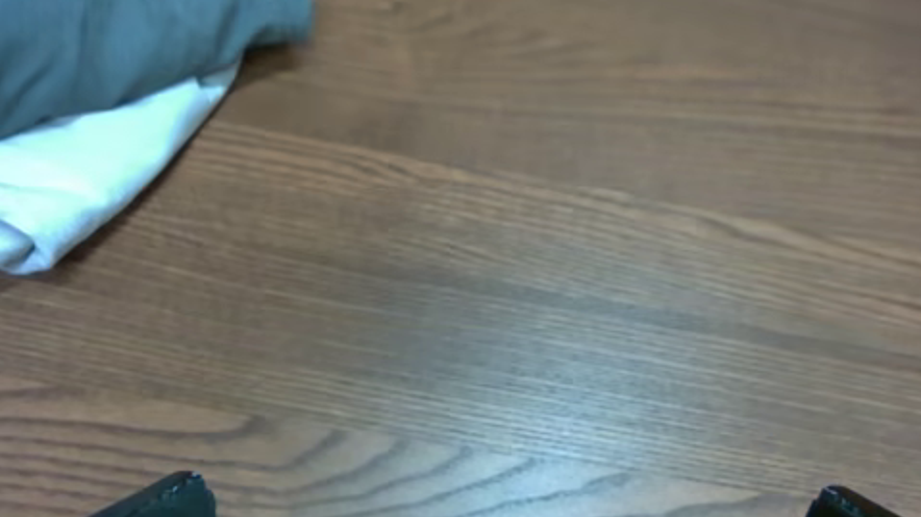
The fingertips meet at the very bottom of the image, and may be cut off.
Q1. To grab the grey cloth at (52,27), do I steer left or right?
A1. left

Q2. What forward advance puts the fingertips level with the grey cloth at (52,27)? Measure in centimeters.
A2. 23

